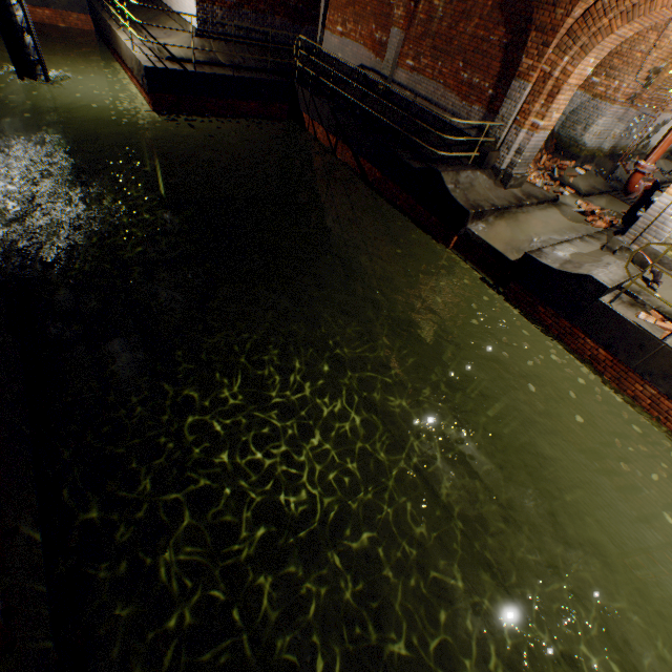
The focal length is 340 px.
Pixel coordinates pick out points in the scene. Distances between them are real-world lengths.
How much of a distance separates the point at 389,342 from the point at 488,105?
725 centimetres

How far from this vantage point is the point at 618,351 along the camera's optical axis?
6391 millimetres

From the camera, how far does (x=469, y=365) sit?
947cm

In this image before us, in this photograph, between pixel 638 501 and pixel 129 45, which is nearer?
pixel 638 501

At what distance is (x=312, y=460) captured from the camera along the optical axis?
8.62 meters

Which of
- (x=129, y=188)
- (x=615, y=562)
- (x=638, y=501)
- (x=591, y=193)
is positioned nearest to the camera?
(x=638, y=501)

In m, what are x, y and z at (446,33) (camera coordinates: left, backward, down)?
(-3.18, -9.63, -8.68)

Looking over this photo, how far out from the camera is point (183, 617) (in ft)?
19.3

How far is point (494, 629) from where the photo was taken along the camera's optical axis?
700cm

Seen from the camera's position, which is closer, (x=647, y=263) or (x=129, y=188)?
(x=647, y=263)

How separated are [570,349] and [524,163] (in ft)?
17.9

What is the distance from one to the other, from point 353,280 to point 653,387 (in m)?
8.78

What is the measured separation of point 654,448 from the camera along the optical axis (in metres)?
6.41

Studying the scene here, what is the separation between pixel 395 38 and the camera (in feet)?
35.4

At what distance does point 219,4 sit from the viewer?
453 inches

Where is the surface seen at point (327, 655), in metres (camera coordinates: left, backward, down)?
(0.17, -6.23, 5.93)

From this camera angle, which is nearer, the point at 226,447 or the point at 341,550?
the point at 341,550

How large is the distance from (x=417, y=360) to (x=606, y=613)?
22.9 feet

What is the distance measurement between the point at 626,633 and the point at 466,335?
7.11 metres

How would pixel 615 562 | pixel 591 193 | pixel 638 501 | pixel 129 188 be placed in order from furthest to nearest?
pixel 129 188 > pixel 591 193 > pixel 615 562 > pixel 638 501

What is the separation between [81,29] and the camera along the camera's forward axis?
15367 millimetres

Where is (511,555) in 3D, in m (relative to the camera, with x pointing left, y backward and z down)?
(-4.08, -7.80, 5.11)

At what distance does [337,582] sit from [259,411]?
435 centimetres
